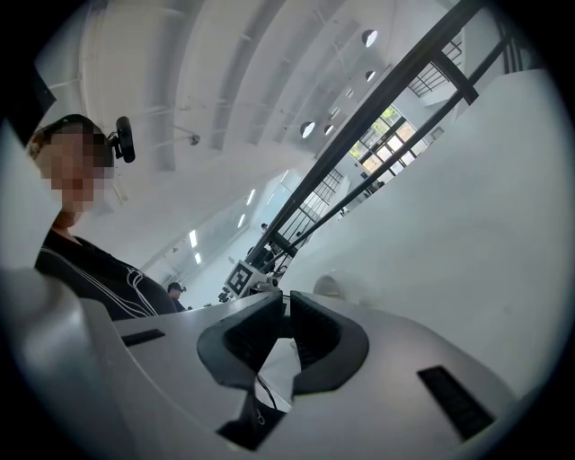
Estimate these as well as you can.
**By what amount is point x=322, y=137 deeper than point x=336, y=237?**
5.82 m

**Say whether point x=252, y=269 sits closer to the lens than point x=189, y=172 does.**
yep

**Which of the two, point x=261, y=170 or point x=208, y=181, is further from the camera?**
point x=261, y=170

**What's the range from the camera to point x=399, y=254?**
0.22 m

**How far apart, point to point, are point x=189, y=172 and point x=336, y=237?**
3.95 m

